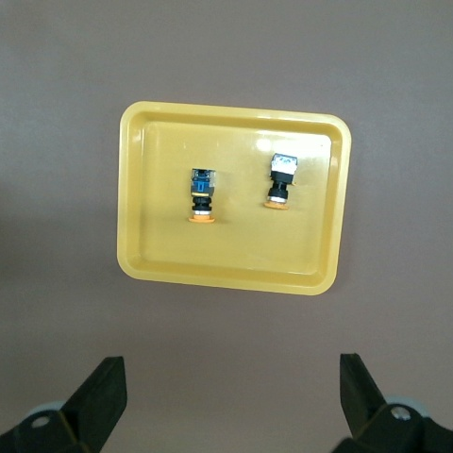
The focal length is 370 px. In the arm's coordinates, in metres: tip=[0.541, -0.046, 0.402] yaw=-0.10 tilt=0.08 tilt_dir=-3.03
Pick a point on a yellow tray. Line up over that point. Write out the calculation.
Yellow tray: pixel (260, 247)
Where the gripper would land: (268, 231)
Offset right in the image ≈ -0.014 m
Offset up in the image ≈ -0.024 m
Image right, in the arm's axes = (cos(yaw), sin(yaw)) = (cos(-0.10), sin(-0.10)) = (0.995, -0.100)
Image up, in the arm's axes = (-sin(yaw), cos(yaw)) = (0.100, 0.995)
Move = offset right × image right + offset up × image up = -0.014 × (0.995, -0.100) + (-0.024) × (0.100, 0.995) = (-0.016, -0.022) m
New position = tip + move = (0.541, -0.046) + (-0.016, -0.022) = (0.525, -0.068) m
Distance to move = √((-0.016)² + (-0.022)²) = 0.027 m
Lined up to begin with (within 0.02 m)? 0.027 ≥ 0.02, so no
